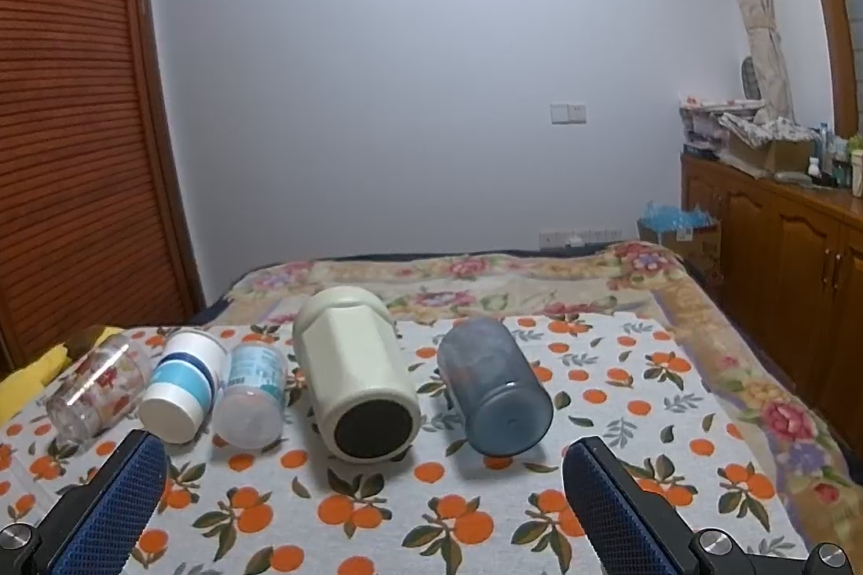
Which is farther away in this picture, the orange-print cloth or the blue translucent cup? the blue translucent cup
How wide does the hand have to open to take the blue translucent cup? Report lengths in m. 0.061 m
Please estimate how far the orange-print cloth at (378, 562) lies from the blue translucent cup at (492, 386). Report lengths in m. 0.134 m
